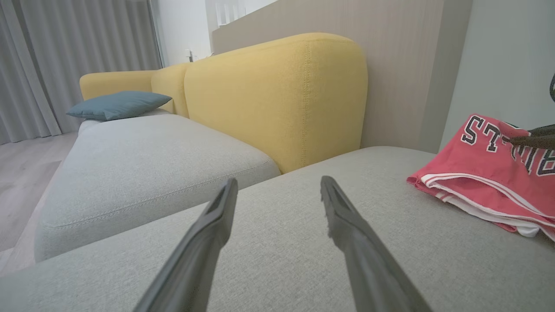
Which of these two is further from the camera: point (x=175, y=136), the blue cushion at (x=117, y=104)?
the blue cushion at (x=117, y=104)
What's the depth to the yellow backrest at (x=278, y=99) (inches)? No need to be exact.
25 in
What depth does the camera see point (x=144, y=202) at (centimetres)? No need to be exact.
43 cm
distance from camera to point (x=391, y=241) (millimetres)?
234 mm
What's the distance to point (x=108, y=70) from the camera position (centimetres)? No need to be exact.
273 cm
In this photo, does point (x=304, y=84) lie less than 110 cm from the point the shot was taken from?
yes
